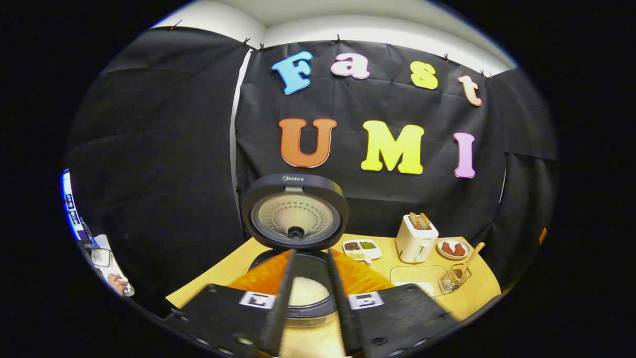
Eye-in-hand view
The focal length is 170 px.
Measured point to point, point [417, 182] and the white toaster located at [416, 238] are 37.6 centimetres apart.
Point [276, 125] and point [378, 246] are 84.4 centimetres apart.
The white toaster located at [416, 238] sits 45.9 centimetres from the camera.
